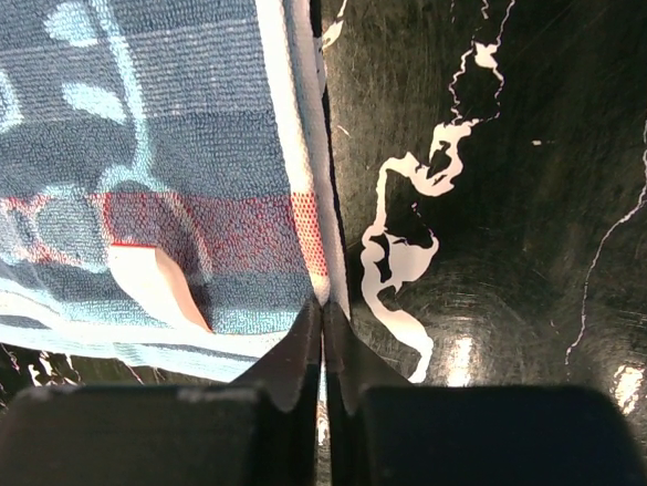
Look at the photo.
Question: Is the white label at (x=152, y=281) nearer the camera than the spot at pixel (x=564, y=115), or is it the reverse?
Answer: The spot at pixel (x=564, y=115)

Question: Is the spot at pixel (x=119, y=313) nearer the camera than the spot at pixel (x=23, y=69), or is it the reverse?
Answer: The spot at pixel (x=23, y=69)

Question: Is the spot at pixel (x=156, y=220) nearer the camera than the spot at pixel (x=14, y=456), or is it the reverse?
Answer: The spot at pixel (x=14, y=456)

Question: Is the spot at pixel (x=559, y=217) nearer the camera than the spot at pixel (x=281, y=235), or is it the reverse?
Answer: The spot at pixel (x=559, y=217)

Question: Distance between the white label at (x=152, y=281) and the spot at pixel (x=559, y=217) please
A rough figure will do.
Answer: Approx. 133 mm

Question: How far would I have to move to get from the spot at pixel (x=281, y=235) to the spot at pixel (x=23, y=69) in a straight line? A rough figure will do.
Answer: Approx. 96 mm

